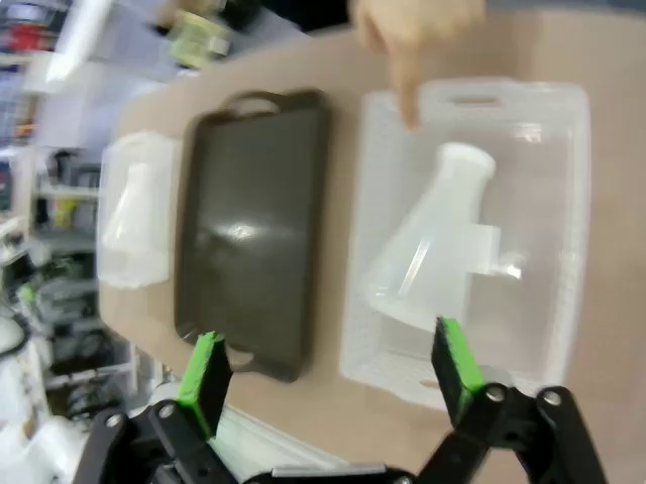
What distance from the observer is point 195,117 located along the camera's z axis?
621 mm

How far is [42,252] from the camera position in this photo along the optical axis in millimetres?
1832

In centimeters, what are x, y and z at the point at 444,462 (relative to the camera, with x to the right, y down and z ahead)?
(2.9, 5.1, 7.5)

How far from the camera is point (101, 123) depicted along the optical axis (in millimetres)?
2943

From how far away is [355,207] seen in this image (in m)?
0.436

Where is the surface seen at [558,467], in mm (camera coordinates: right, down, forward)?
(57, 53, 65)

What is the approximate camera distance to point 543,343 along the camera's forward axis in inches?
12.39

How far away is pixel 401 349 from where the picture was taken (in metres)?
0.403

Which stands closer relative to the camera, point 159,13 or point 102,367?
point 159,13

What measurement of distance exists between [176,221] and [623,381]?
2.337ft

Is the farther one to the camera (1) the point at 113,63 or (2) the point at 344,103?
(1) the point at 113,63

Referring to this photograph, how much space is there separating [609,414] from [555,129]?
30.1 centimetres

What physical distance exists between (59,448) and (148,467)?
2.722ft

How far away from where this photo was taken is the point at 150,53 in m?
2.420

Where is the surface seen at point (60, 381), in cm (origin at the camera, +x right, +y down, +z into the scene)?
(-176.9, 87.1, 188.8)

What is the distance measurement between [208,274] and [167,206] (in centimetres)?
17.4

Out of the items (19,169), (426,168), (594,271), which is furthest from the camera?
(19,169)

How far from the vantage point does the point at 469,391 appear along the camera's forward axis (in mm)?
97

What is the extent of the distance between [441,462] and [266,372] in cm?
44.9

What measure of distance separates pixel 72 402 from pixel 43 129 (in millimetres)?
4712

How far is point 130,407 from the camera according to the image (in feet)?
8.543

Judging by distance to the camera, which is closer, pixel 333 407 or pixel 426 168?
pixel 426 168

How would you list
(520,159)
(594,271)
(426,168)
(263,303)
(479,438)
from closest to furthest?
(479,438) < (594,271) < (520,159) < (426,168) < (263,303)
